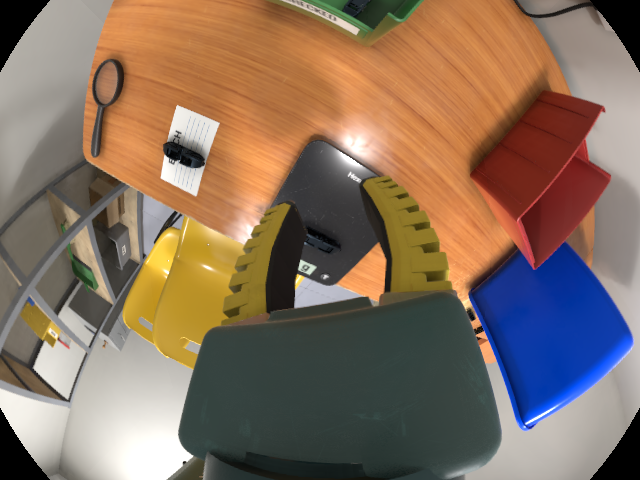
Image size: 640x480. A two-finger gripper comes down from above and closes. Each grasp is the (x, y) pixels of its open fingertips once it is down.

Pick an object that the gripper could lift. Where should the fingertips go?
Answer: [[182, 171], [190, 134]]

